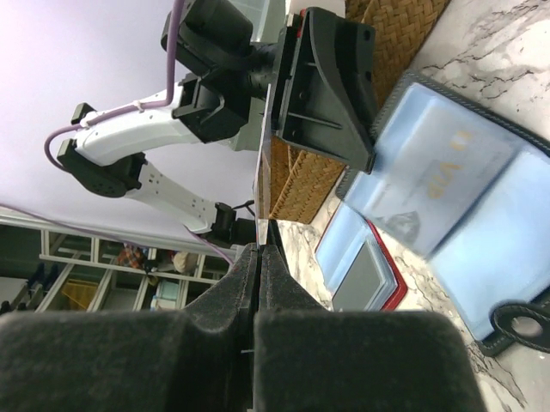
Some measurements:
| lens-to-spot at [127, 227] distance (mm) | 1029 |
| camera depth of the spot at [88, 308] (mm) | 2605 |
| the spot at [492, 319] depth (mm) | 179 |
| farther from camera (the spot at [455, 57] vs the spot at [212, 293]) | spot at [455, 57] |
